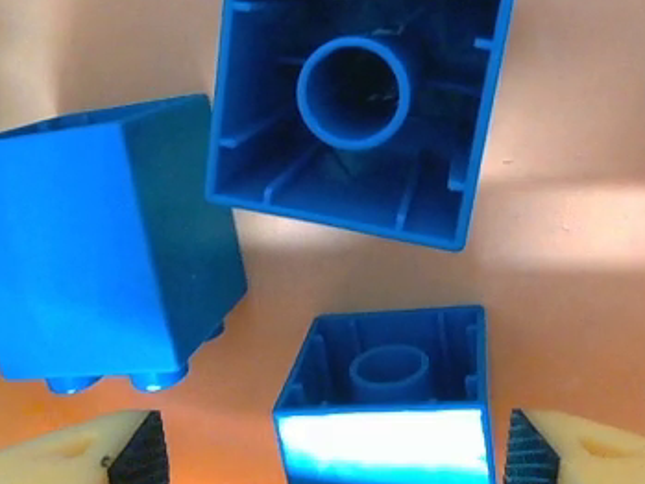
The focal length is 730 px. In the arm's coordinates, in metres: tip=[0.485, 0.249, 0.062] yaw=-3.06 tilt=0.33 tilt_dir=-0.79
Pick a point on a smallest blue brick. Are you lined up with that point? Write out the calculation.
Smallest blue brick: at (387, 444)
Going straight down, the gripper lands at: (346, 424)
Gap right in the picture ≈ 0.006 m
Gap up in the picture ≈ -0.002 m
Picture right, in the arm's axes = (cos(yaw), sin(yaw)) = (cos(-3.06), sin(-3.06)) = (-0.997, -0.082)
Picture up, in the arm's axes = (-sin(yaw), cos(yaw)) = (0.082, -0.997)
Move = gap right * picture right + gap up * picture up = 0.006 * (-0.997, -0.082) + (-0.002) * (0.082, -0.997) = (-0.006, 0.002) m
New position = tip + move = (0.485, 0.249) + (-0.006, 0.002) = (0.479, 0.251) m
Length of the move = sqrt((-0.006)^2 + 0.002^2) = 0.006 m
Lined up (within 0.02 m)? 0.006 < 0.02, so yes
